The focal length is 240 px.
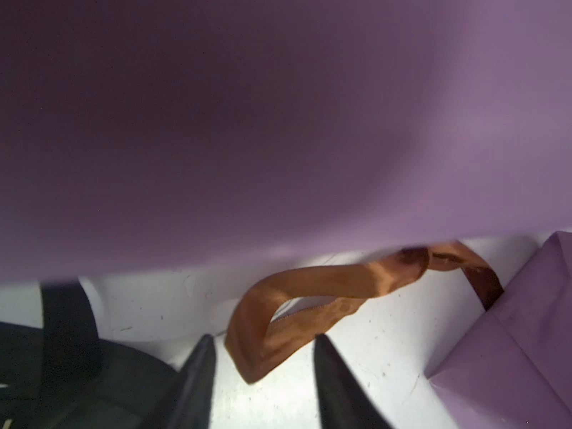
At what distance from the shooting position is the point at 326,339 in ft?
0.269

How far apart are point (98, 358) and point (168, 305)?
36mm

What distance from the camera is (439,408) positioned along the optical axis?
6.7 cm

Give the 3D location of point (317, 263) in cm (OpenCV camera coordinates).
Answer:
(1.9, 2.8, 15.1)

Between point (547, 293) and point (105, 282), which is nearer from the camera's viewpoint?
point (105, 282)

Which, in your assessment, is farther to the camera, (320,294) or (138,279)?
(320,294)

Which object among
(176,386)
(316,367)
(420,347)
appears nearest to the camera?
(176,386)

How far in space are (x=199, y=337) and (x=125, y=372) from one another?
36mm

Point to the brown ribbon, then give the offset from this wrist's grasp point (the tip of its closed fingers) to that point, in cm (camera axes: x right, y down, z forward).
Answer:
(303, 285), offset (1.7, -1.0, 4.7)

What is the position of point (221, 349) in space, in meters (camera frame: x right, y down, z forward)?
(-0.036, 0.070, 0.132)

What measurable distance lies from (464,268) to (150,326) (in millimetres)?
204

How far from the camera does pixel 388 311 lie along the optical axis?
0.159 metres

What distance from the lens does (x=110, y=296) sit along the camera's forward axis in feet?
0.391

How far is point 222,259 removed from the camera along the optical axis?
0.135 m

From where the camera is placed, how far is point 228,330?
5.22 inches

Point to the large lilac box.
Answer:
(228, 130)

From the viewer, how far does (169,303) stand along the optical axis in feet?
0.416

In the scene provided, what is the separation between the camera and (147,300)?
12.4cm

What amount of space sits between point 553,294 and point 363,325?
12.6 centimetres
